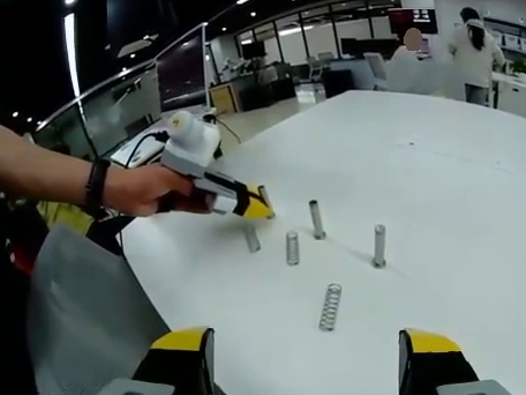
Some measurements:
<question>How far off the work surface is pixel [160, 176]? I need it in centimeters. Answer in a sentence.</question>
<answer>It's 14.7 centimeters up.</answer>
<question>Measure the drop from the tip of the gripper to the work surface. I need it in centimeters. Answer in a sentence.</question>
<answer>The drop is 10.7 centimeters.</answer>
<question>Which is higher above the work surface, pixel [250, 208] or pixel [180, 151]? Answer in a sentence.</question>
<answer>Pixel [180, 151] is higher.</answer>
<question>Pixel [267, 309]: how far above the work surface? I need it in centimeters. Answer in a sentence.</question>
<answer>It's 0.0 centimeters up.</answer>
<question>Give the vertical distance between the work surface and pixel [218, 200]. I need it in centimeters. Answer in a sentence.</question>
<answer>Its height is 8.6 centimeters.</answer>
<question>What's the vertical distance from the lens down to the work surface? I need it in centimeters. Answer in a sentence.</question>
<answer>The camera is at 23.3 centimeters.</answer>
